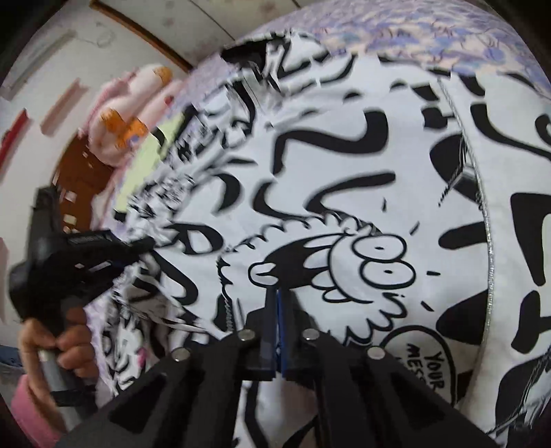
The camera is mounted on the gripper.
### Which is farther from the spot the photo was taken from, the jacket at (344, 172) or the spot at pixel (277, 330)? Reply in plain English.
Comparing the jacket at (344, 172) with the spot at pixel (277, 330), the object at greater depth is the jacket at (344, 172).

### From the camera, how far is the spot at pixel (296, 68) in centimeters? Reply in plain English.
Measured from the camera, the spot at pixel (296, 68) is 19.1 cm away.

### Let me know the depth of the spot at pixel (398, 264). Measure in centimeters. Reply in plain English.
Measured from the camera, the spot at pixel (398, 264) is 10.5 cm away.

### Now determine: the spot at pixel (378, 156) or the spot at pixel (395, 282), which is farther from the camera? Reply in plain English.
Between the spot at pixel (378, 156) and the spot at pixel (395, 282), the object deeper in the scene is the spot at pixel (378, 156).

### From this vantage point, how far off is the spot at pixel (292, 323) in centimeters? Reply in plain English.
The photo places the spot at pixel (292, 323) at a depth of 9.2 cm.

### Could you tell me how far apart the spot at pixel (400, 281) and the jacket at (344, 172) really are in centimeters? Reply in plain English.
A straight line from the spot at pixel (400, 281) to the jacket at (344, 172) would be 8.5 cm long.

